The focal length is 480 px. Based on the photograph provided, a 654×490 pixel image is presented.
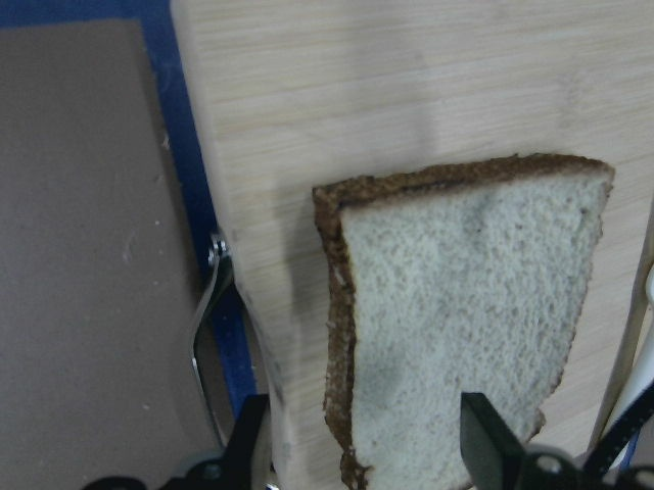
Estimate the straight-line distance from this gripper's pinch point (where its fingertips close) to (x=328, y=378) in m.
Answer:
0.017

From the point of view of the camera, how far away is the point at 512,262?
0.526 ft

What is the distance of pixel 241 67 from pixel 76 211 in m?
0.057

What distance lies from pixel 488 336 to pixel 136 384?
119 mm

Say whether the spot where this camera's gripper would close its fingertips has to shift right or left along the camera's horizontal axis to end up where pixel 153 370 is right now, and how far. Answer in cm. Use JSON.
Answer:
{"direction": "left", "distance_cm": 6.7}

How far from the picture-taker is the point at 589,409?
0.246m

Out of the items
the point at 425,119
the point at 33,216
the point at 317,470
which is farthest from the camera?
the point at 317,470

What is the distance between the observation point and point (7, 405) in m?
0.135

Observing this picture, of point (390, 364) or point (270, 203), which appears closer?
point (270, 203)

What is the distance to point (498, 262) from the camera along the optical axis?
15.7 cm

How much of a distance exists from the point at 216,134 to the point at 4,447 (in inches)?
4.43

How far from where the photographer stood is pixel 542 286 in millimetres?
172

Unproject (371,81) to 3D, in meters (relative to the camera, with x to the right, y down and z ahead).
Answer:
(0.012, -0.045, 0.130)

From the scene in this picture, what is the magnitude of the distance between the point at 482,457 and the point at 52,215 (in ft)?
0.430

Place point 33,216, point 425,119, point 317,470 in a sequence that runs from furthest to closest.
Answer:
point 317,470 > point 425,119 > point 33,216

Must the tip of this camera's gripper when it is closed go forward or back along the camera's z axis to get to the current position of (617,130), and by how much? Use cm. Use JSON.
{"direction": "forward", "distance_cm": 1.9}

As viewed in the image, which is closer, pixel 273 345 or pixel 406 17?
pixel 406 17

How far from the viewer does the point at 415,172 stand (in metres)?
0.146

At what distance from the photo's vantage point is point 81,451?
150mm

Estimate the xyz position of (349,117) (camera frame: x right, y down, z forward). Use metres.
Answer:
(0.006, -0.035, 0.131)

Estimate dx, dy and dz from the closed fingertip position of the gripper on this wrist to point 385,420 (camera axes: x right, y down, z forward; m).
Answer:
(0.007, 0.002, 0.001)

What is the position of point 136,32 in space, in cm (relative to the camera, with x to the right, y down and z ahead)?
(-4.6, -5.1, 11.4)

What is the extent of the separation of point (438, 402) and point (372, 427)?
0.027 meters

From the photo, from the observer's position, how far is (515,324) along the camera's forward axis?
173mm

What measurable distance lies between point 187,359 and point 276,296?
0.038 m

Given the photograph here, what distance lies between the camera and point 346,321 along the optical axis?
0.139 m
